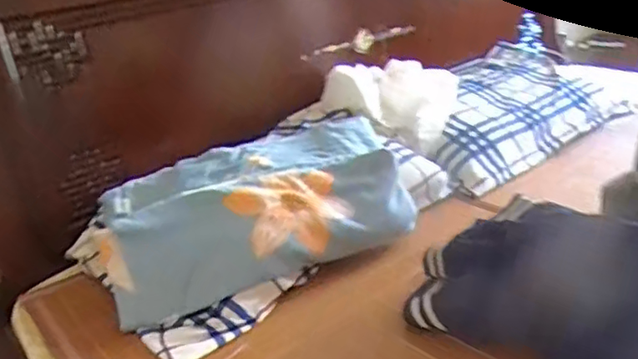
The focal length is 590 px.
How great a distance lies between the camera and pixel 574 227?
743mm

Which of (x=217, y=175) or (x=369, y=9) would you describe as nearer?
(x=217, y=175)

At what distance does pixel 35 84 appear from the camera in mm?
965

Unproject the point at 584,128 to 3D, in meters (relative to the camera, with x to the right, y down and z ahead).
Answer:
(0.585, -0.111, 1.312)

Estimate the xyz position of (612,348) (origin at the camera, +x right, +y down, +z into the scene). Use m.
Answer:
(0.347, 0.200, 0.703)

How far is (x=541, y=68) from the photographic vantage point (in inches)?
57.78

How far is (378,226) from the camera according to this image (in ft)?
3.112

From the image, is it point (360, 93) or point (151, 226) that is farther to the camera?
point (360, 93)

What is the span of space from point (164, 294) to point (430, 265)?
0.387 metres

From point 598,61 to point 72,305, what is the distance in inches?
72.59

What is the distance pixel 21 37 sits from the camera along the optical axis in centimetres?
93.1

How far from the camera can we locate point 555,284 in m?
0.739

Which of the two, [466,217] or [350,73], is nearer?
[466,217]

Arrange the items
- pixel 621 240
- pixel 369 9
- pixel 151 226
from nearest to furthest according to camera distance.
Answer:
pixel 621 240
pixel 151 226
pixel 369 9

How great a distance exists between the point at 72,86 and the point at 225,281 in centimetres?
43.1

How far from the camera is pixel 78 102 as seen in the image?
1017mm

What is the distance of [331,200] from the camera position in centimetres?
92.1

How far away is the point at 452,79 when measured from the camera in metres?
1.288

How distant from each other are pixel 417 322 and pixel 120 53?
711 millimetres

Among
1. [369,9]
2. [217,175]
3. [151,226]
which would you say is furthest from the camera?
[369,9]

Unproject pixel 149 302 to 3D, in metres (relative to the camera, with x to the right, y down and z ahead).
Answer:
(-0.243, 0.177, 0.854)

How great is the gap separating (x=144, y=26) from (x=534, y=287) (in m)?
0.833

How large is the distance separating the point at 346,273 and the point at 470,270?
211 millimetres
